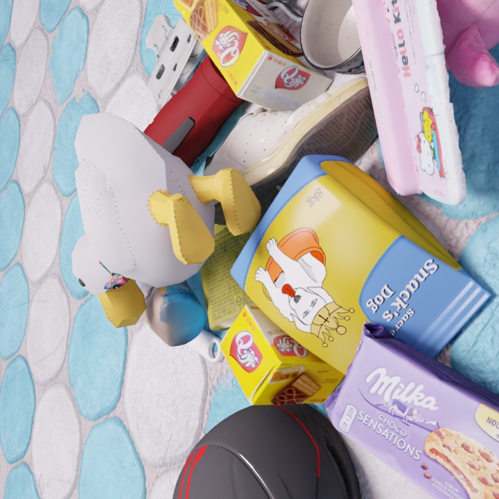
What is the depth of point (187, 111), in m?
0.834
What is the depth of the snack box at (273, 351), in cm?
66.1
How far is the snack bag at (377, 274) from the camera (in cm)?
61.5
